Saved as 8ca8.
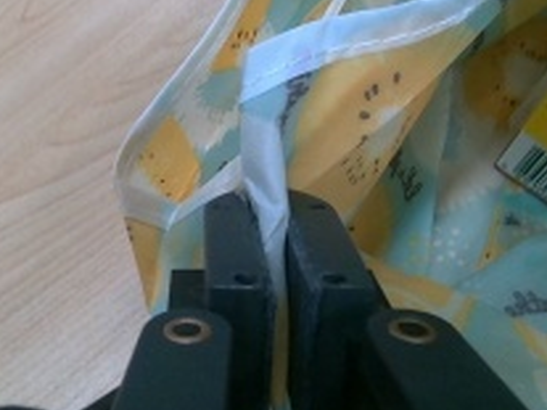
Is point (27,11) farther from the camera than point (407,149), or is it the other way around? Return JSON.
{"estimate": "point (27,11)"}
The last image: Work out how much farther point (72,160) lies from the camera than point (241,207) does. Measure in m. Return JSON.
{"estimate_m": 0.080}
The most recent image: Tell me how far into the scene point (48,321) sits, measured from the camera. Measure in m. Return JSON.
{"estimate_m": 0.161}
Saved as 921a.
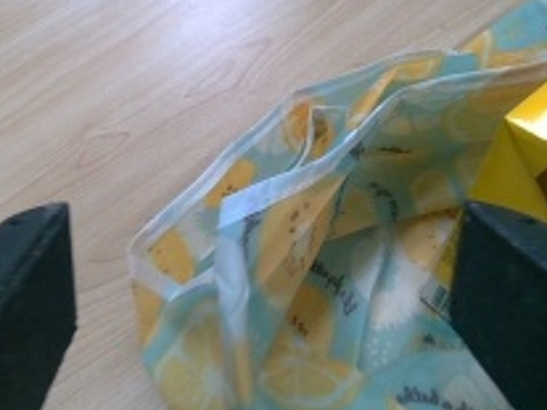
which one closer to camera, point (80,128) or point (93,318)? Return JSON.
{"estimate": "point (93,318)"}
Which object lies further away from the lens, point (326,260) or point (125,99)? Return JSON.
{"estimate": "point (125,99)"}
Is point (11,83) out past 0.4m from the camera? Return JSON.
{"estimate": false}
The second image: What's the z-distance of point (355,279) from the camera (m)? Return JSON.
{"estimate_m": 0.238}
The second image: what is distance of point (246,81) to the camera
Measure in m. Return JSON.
{"estimate_m": 0.309}
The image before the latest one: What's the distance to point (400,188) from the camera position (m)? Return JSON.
{"estimate_m": 0.171}
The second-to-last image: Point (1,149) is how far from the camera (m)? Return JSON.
{"estimate_m": 0.183}
